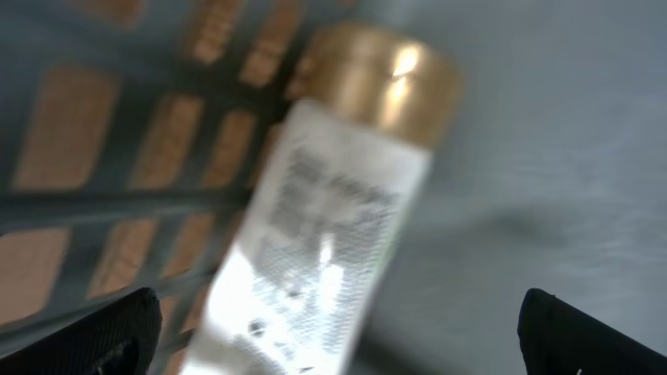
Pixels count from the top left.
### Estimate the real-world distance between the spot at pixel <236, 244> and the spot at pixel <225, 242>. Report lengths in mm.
Approx. 9 mm.

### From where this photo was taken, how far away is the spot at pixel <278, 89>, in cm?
Approx. 11.7 cm.

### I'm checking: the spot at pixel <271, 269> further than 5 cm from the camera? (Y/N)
Y.

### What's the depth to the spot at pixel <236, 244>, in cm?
Approx. 13.1 cm.

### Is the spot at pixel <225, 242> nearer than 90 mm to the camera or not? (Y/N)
N.

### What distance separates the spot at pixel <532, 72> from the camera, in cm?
Approx. 12.1 cm.

